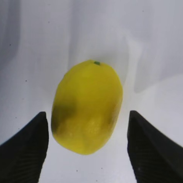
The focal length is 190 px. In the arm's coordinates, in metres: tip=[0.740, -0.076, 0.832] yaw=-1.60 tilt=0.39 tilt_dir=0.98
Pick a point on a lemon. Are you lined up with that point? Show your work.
Lemon: at (87, 107)
Spot straight below the gripper: (86, 123)
Gap right in the picture ≈ 0.000 m
Gap up in the picture ≈ 0.012 m
Picture right, in the arm's axes = (cos(yaw), sin(yaw)) = (cos(-1.60), sin(-1.60)) = (-0.029, -1.000)
Picture up, in the arm's axes = (-sin(yaw), cos(yaw)) = (1.000, -0.029)
Move = gap right * picture right + gap up * picture up = 0.000 * (-0.029, -1.000) + 0.012 * (1.000, -0.029) = (0.012, 0.000) m
Target = tip + move = (0.740, -0.076) + (0.012, 0.000) = (0.752, -0.076) m
Length of the move = sqrt(0.012^2 + 0.000^2) = 0.012 m
Lined up (within 0.02 m)? 0.012 < 0.02, so yes
